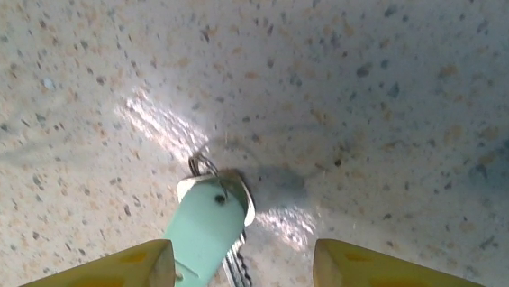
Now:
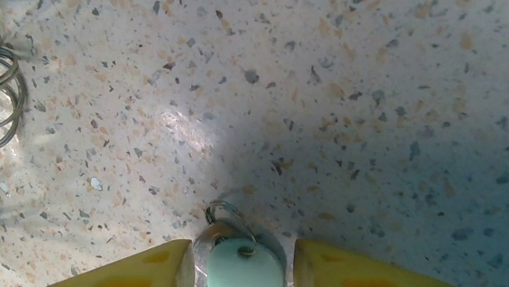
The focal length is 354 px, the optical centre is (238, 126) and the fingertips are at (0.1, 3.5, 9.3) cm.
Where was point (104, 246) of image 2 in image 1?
[61, 148]
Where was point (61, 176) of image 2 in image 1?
[17, 83]
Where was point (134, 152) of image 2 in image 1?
[81, 46]
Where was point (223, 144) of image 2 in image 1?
[157, 22]
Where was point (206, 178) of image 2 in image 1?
[147, 58]
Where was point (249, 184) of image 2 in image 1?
[183, 57]
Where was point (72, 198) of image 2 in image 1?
[28, 103]
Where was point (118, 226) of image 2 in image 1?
[72, 123]
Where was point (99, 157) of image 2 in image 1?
[50, 56]
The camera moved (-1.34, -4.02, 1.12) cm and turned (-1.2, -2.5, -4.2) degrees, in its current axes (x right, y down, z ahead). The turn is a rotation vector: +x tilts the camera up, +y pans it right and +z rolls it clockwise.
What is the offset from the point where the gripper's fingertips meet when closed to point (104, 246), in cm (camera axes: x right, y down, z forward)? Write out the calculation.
Match in image 1: (61, 148)
Lens distortion: small
Corrected for the turn = (61, 148) rotated by (1.2, 2.5, 4.2) degrees = (79, 128)
Disparity in y = 128 - 246 = -118 px
Pixels from centre = 128 - 126 = 2 px
Depth = (focal length · move down - pixels from centre · move ahead) / disparity = (354 · (-4.02) - 2 · 1.12) / (-118) = (-1423.08 - 2.24) / (-118) = -1425.32 / (-118) = 12.1 cm
Right of the camera = (x - centre x) · depth / focal length = (104 - 238) · 12.1 / 354 = -4.6 cm
Down from the camera = (y - centre y) · depth / focal length = (246 - 126) · 12.1 / 354 = 4.1 cm
From the fingertips = (right, down, depth) - fingertips = (-4.6, 4.1, 12.1) - (0.1, 3.5, 9.3) = (-4.7, 0.6, 2.8) cm
Is that point where the fingertips would close? no
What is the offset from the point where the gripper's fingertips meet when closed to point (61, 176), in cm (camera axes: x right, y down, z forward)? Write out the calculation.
Match in image 1: (17, 83)
Lens distortion: small
Corrected for the turn = (17, 83) rotated by (1.2, 2.5, 4.2) degrees = (41, 61)
Disparity in y = 61 - 176 = -115 px
Pixels from centre = 61 - 126 = -65 px
Depth = (focal length · move down - pixels from centre · move ahead) / disparity = (354 · (-4.02) - (-65) · 1.12) / (-115) = (-1423.08 - (-72.8)) / (-115) = -1350.28 / (-115) = 11.7 cm
Right of the camera = (x - centre x) · depth / focal length = (61 - 238) · 11.7 / 354 = -5.9 cm
Down from the camera = (y - centre y) · depth / focal length = (176 - 126) · 11.7 / 354 = 1.7 cm
From the fingertips = (right, down, depth) - fingertips = (-5.9, 1.7, 11.7) - (0.1, 3.5, 9.3) = (-6.0, -1.8, 2.4) cm
Is that point where the fingertips would close? no
